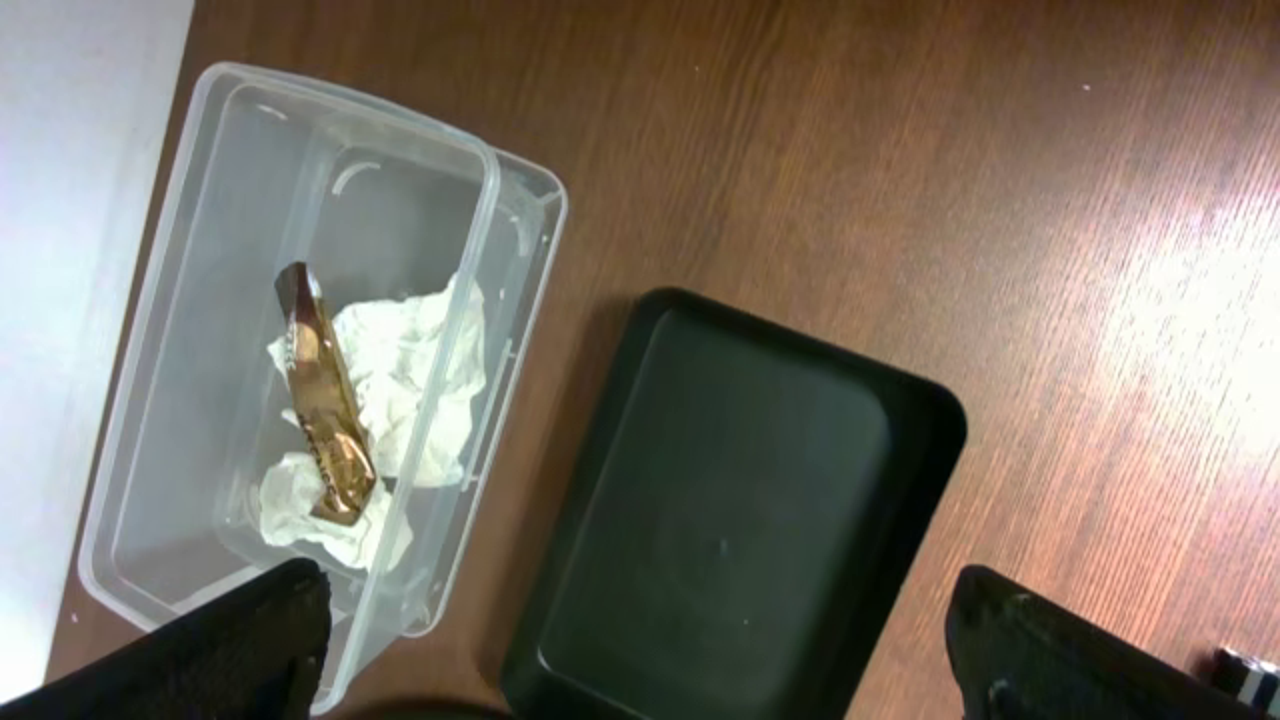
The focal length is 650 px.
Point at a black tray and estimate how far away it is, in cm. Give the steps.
Location: (771, 451)
Edges: (570, 492), (889, 609)
Size in pixels = sqrt((889 - 570)^2 + (609 - 492)^2) = 340 px
Physical size ≈ 19.9 cm
Distance from the camera = focal length * physical size / size in pixels = 650 * 19.9 / 340 = 38.0 cm
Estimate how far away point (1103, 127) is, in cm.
34.2
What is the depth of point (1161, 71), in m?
0.34
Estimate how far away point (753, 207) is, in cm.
38.5
